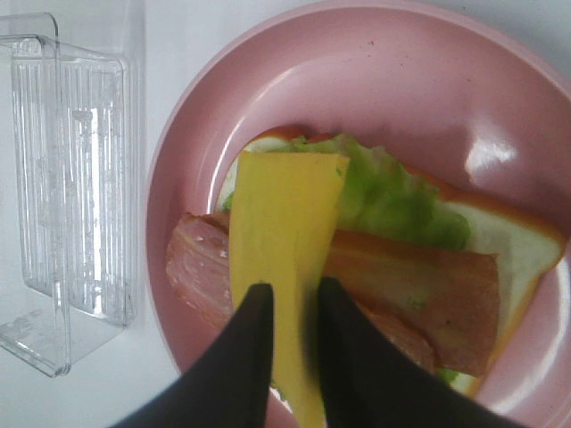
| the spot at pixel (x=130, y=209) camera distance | 27 centimetres. |
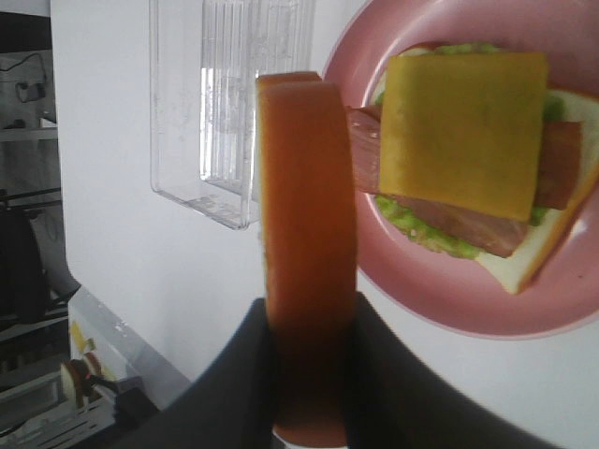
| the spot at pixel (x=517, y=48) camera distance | 25 centimetres. |
